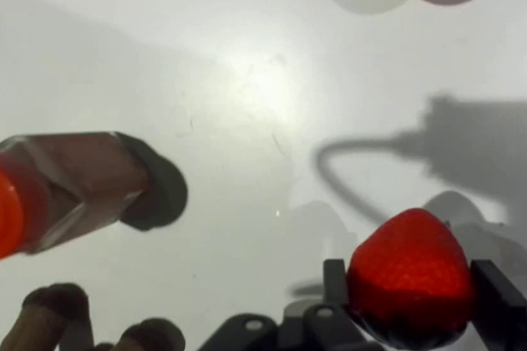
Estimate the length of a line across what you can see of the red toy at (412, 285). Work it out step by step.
Physical size: about 4.4 cm
Endpoints: (368, 237), (459, 337)
Apparent size = sqrt((459 - 368)^2 + (337 - 237)^2) = 135 px
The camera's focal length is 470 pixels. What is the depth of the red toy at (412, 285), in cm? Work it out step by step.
Distance from the camera = focal length * physical size / apparent size = 470 * 4.4 / 135 = 15.3 cm
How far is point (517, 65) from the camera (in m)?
0.246
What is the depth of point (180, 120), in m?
0.271
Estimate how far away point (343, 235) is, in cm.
27.7
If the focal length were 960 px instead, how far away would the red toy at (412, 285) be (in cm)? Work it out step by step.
Distance from the camera = focal length * physical size / apparent size = 960 * 4.4 / 135 = 31.3 cm
